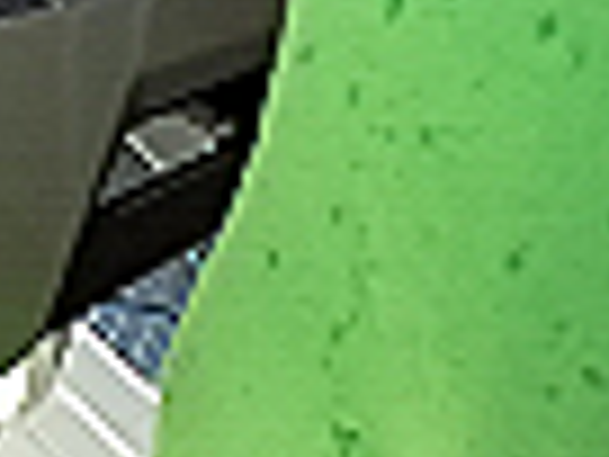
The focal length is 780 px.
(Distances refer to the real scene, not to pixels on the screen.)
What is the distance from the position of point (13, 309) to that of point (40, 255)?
1.4 cm

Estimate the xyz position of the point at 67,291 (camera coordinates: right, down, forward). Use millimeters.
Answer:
(-63, 17, 216)

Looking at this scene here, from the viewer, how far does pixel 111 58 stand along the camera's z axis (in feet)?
0.72

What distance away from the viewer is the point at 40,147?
0.20 m

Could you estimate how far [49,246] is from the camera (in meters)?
0.20

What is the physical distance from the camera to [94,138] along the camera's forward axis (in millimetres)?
209

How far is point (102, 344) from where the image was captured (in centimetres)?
131.9

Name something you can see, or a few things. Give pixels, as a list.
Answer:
- green sponge (604,138)

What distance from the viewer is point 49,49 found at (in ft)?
0.68

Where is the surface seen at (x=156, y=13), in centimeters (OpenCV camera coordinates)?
(-4.4, -6.5, 24.1)

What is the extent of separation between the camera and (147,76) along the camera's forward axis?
231mm

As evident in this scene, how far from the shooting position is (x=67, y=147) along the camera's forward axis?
0.666 ft
